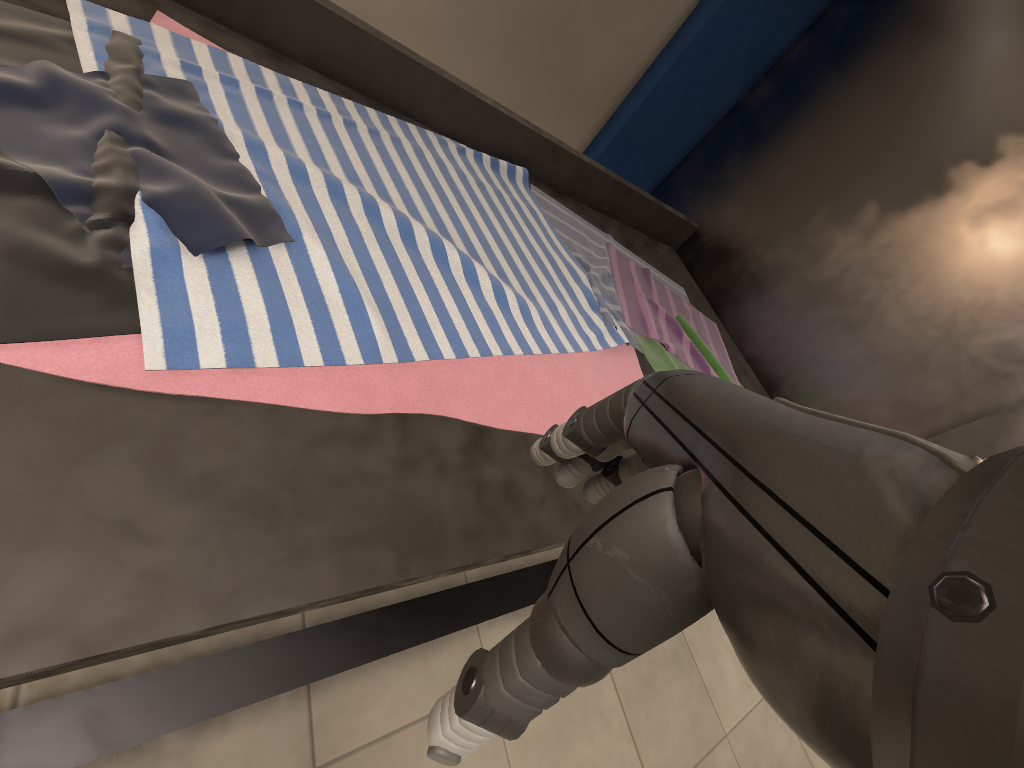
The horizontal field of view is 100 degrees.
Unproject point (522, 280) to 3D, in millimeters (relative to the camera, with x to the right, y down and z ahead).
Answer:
(15, -152, 628)

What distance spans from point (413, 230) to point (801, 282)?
3.018 feet

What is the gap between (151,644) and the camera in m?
0.23

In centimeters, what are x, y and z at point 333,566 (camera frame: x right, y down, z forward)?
(-11.9, 12.2, 28.6)

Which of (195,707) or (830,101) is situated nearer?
(195,707)

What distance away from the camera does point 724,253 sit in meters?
1.13

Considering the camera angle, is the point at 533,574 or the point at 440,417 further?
the point at 533,574

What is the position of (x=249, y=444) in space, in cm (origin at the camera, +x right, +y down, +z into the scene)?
(-18.1, 4.2, 29.6)

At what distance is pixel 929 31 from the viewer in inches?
33.40

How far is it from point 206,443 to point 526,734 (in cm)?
105.1

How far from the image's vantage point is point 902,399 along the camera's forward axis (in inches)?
33.25

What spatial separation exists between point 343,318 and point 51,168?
0.22 metres

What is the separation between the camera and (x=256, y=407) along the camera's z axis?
312mm

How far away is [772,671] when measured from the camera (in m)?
0.05

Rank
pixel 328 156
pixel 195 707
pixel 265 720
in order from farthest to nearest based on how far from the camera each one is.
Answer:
pixel 265 720, pixel 195 707, pixel 328 156

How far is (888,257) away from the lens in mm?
875

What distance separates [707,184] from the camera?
1.18m

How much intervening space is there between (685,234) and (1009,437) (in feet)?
2.52

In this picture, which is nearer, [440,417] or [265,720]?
[440,417]

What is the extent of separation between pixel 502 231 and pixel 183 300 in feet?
1.50

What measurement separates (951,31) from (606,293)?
850 mm

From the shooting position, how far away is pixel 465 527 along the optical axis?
0.36 meters

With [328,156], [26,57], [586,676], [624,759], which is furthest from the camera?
[624,759]
